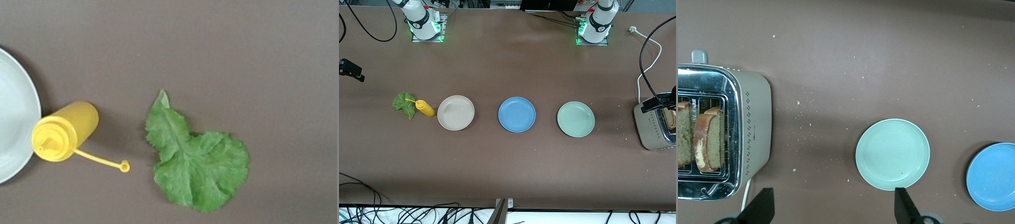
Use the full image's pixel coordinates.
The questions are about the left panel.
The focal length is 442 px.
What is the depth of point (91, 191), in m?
0.60
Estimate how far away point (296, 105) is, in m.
0.57
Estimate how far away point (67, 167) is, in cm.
59.5
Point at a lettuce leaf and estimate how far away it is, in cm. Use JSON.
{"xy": [195, 163], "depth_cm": 57.1}
